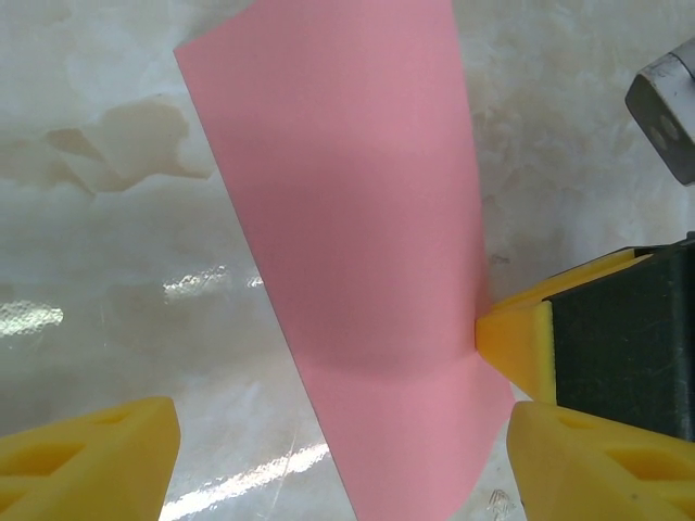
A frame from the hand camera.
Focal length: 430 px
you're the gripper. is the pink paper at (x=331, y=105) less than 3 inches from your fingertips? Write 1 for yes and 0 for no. 0
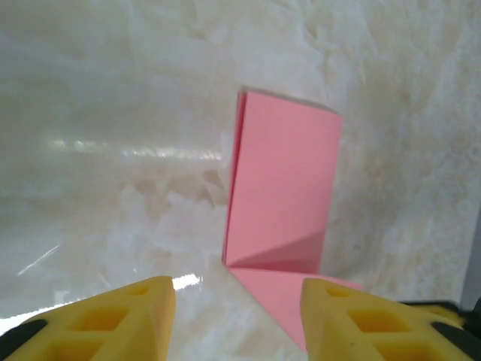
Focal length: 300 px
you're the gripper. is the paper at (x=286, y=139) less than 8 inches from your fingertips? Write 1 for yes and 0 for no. 1
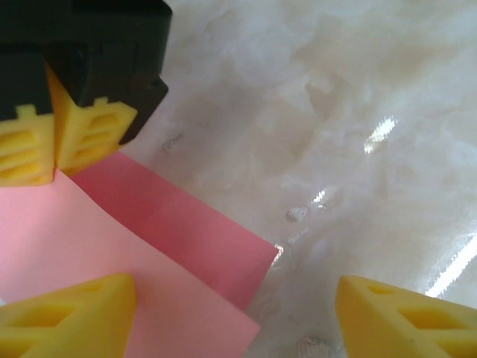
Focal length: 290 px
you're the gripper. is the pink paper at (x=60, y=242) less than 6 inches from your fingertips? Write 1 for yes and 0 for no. 1
